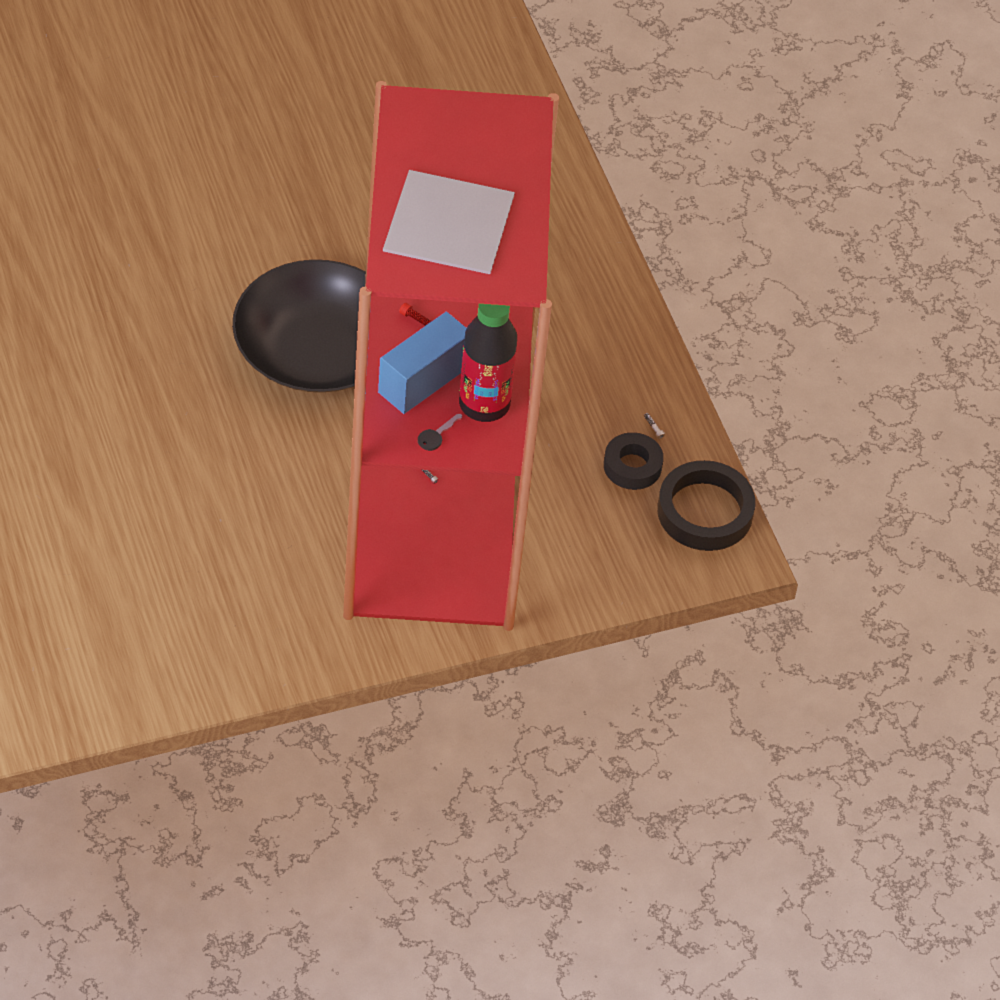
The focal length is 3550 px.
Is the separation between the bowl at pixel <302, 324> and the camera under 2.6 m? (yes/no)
No
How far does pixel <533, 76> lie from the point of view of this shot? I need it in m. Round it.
4.1
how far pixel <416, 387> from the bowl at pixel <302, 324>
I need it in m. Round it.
0.4
